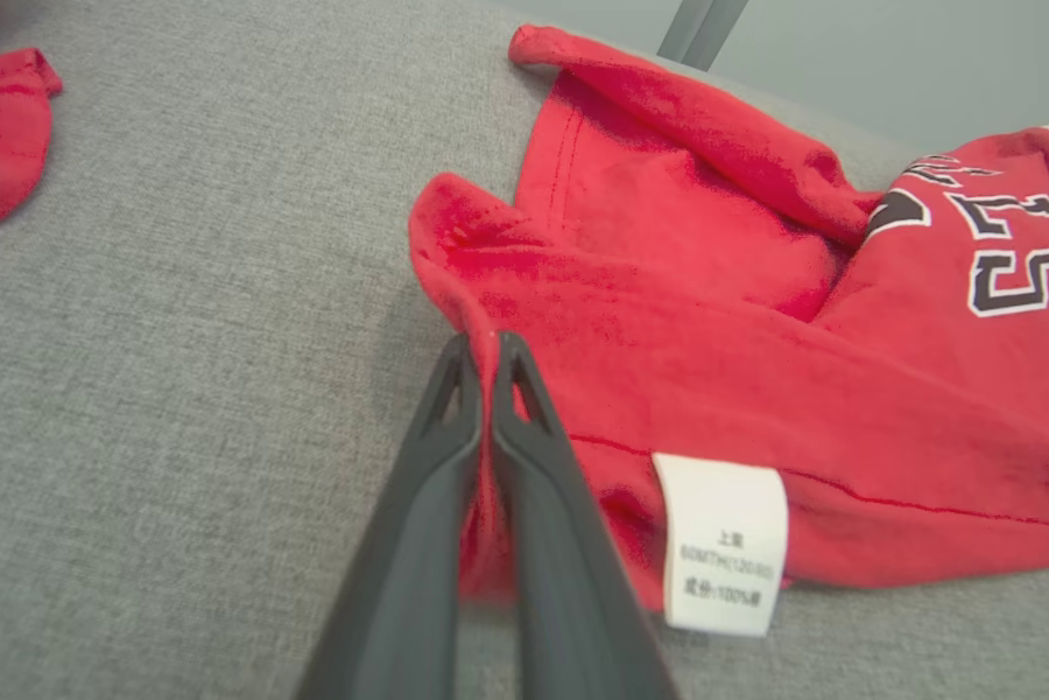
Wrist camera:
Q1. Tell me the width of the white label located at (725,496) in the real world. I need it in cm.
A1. 2.2 cm

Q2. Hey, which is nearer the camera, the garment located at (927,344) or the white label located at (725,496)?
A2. the white label

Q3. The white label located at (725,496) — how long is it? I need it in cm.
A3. 3.2 cm

